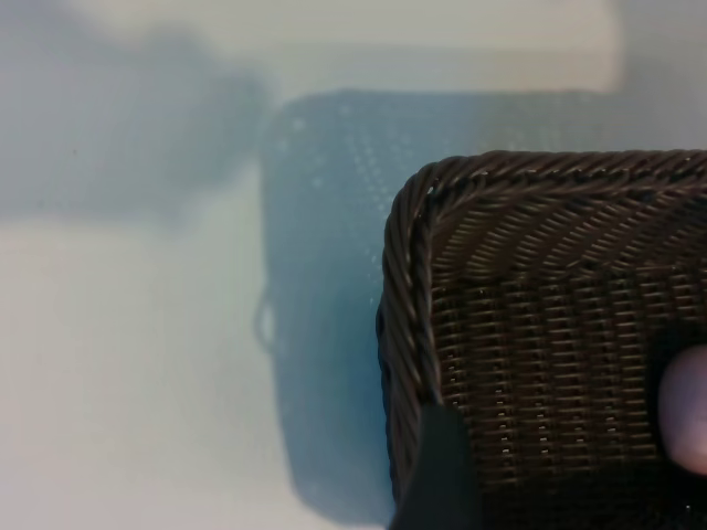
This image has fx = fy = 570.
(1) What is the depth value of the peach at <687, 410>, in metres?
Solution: 0.366 metres
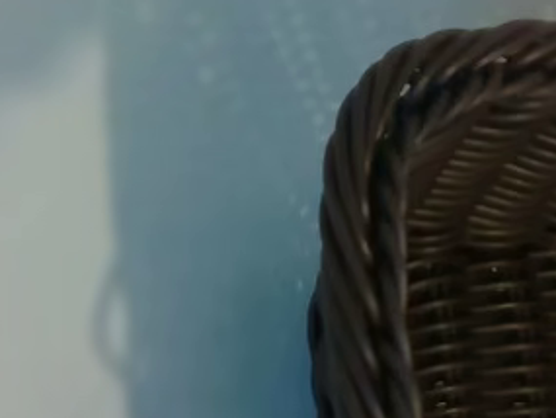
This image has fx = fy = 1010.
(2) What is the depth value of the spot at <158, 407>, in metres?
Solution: 0.364 metres
